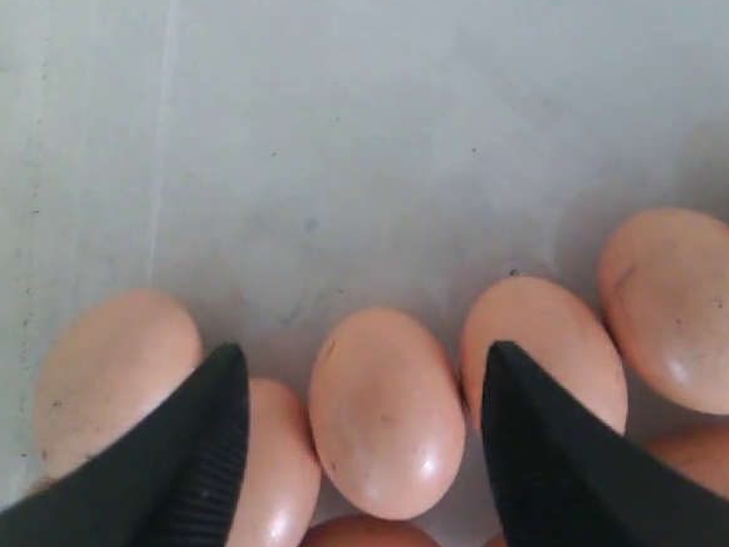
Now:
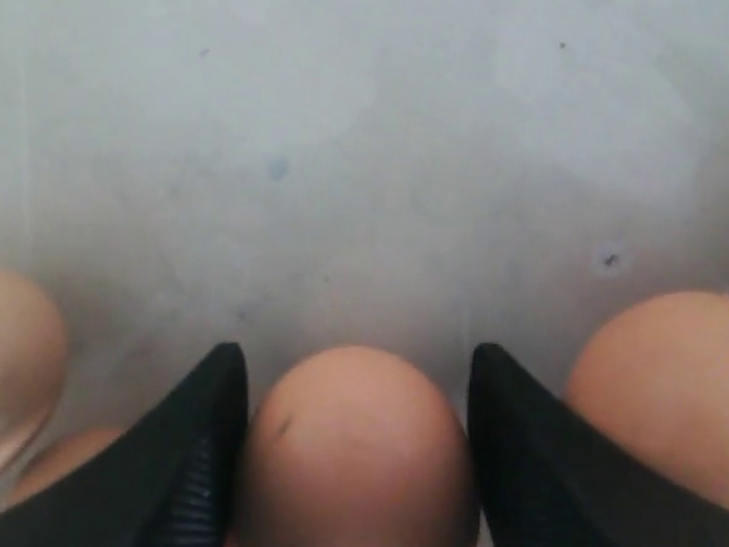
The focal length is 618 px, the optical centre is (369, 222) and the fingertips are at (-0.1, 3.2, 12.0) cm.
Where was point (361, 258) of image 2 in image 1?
[362, 276]
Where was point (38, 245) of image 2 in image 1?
[154, 277]
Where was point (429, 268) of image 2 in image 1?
[404, 279]
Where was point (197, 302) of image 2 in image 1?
[256, 313]
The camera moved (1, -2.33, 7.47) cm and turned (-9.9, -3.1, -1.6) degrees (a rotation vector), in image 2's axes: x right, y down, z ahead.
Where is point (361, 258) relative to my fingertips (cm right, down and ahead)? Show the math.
Match in image 1: (362, 276)
Lens distortion: small
Corrected for the turn = (362, 276) rotated by (9.9, 3.1, 1.6) degrees = (396, 169)
Shift in y = 169 - 258 = -89 px
Pixels from centre = 169 - 222 = -53 px
Depth = (focal length × move down - pixels from centre × move ahead) / shift = (618 × (-2.33) - (-53) × 7.47) / (-89) = (-1439.94 - (-395.91)) / (-89) = -1044.03 / (-89) = 11.7 cm
Right of the camera = (x - centre x) × depth / focal length = (361 - 369) × 11.7 / 618 = -0.2 cm
Down from the camera = (y - centre y) × depth / focal length = (258 - 222) × 11.7 / 618 = 0.7 cm
Offset = (right, down, depth) - fingertips = (-0.2, 0.7, 11.7) - (-0.1, 3.2, 12.0) = (-0.1, -2.5, -0.3) cm
Between the fingers? no
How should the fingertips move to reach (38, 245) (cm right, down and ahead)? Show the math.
Match in image 1: (154, 277)
Lens distortion: small
Corrected for the turn = (154, 277) rotated by (9.9, 3.1, 1.6) degrees = (191, 164)
Shift in x = 191 - 38 = 153 px
Pixels from centre = 191 - 369 = -178 px
Depth = (focal length × move right - pixels from centre × move ahead) / shift = (618 × 1 - (-178) × 7.47) / 153 = (618 - (-1329.66)) / 153 = 1947.66 / 153 = 12.7 cm
Right of the camera = (x - centre x) × depth / focal length = (38 - 369) × 12.7 / 618 = -6.8 cm
Down from the camera = (y - centre y) × depth / focal length = (245 - 222) × 12.7 / 618 = 0.5 cm
Offset = (right, down, depth) - fingertips = (-6.8, 0.5, 12.7) - (-0.1, 3.2, 12.0) = (-6.7, -2.7, 0.7) cm
Between the fingers? no
